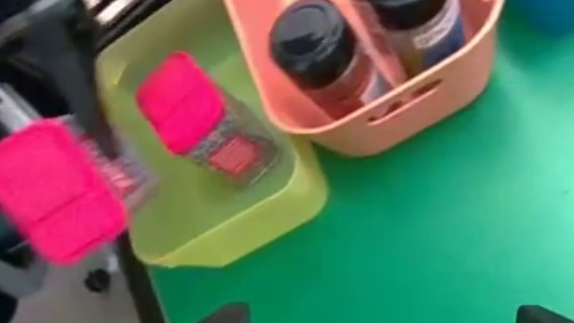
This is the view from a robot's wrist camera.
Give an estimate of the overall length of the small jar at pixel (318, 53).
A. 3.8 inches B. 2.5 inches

B

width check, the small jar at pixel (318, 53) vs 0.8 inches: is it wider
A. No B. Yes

B

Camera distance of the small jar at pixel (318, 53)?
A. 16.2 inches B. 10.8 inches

B

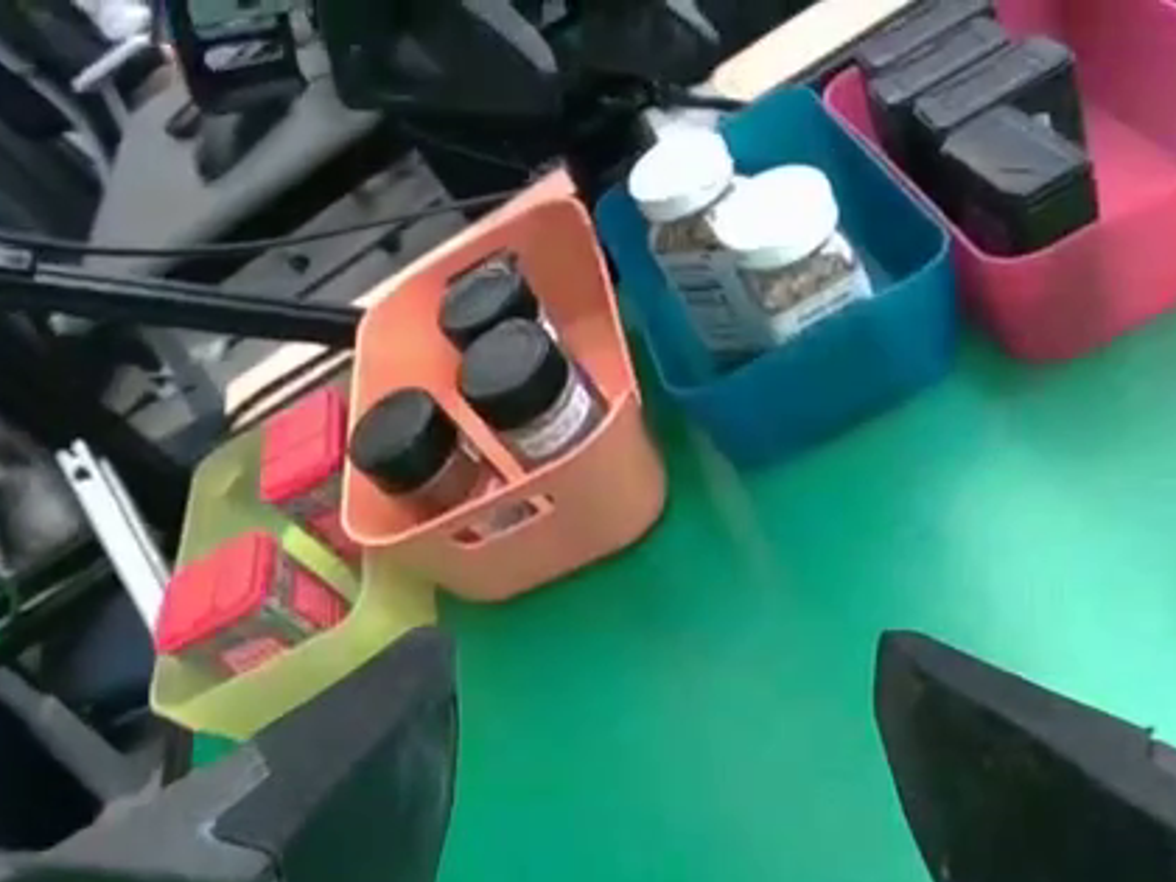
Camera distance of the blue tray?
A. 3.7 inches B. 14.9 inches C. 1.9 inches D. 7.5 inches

B

